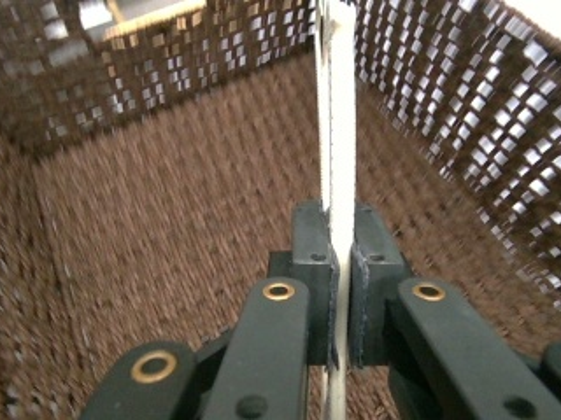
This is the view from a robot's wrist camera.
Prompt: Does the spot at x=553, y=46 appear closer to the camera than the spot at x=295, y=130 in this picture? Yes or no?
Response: yes

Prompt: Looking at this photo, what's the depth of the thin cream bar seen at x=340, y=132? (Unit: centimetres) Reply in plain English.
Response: The range from the camera to the thin cream bar seen at x=340, y=132 is 8.4 centimetres.

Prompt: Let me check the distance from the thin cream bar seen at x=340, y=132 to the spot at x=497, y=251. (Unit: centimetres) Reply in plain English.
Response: The segment joining the thin cream bar seen at x=340, y=132 and the spot at x=497, y=251 has a length of 19.2 centimetres.

